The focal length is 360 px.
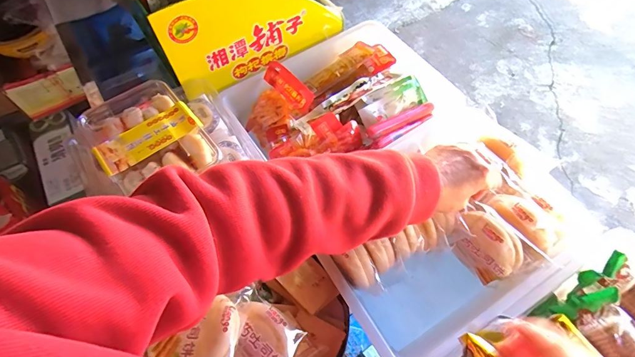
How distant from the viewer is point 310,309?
44.8 cm

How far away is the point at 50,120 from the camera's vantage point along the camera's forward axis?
130.6 cm

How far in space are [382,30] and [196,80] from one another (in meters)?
0.34

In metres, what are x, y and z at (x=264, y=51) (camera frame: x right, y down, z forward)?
(-0.086, -0.210, 0.592)

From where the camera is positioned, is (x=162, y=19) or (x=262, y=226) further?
(x=162, y=19)

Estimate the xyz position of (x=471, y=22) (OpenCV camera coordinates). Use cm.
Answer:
(106.7, -108.1, 247.5)

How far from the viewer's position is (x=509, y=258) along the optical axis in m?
0.43

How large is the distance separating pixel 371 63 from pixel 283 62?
0.505 ft

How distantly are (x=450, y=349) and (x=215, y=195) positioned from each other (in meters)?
0.31

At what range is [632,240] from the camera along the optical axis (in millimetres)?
486

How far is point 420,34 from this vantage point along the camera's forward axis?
2.33 m

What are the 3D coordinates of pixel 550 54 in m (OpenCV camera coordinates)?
(1.484, -0.788, 2.267)

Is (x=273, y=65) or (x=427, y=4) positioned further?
(x=427, y=4)

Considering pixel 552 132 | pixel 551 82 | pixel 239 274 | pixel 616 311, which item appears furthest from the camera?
pixel 551 82

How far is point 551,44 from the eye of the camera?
2.33 meters

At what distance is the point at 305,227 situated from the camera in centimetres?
30.2

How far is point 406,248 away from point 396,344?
0.421 feet

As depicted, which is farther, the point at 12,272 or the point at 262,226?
the point at 262,226

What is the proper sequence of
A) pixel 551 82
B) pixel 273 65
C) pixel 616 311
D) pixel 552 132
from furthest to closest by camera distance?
pixel 551 82
pixel 552 132
pixel 273 65
pixel 616 311

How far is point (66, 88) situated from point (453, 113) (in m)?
1.28

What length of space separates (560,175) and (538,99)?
1.709 feet

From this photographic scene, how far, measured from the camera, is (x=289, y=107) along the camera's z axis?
58.5 cm

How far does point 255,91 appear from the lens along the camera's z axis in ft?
1.98
